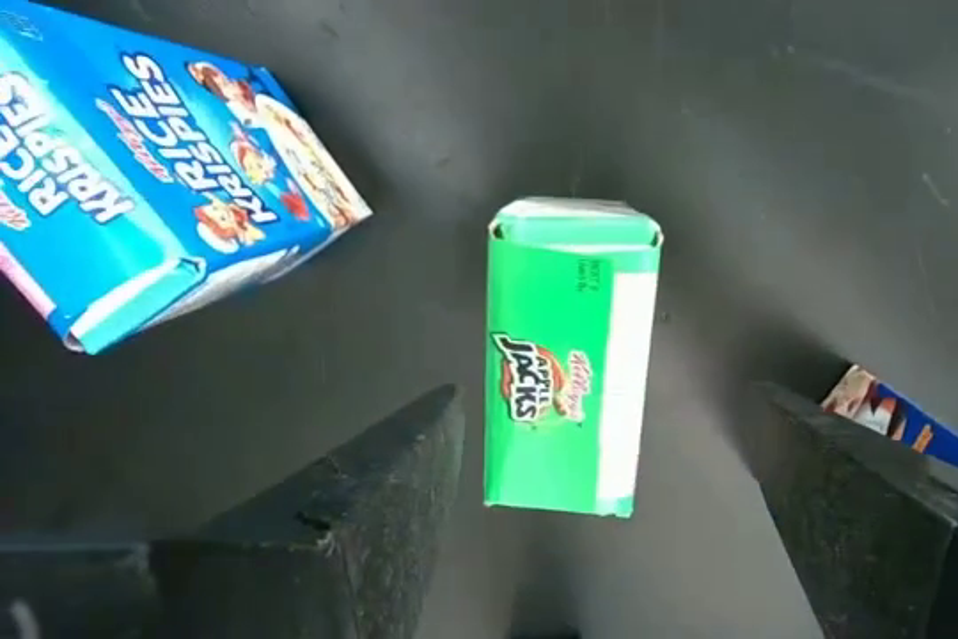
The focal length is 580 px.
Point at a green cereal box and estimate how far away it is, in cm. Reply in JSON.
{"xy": [573, 247], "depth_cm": 12.2}
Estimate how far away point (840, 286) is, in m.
0.245
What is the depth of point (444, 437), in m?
0.092
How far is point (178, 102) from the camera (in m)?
0.160
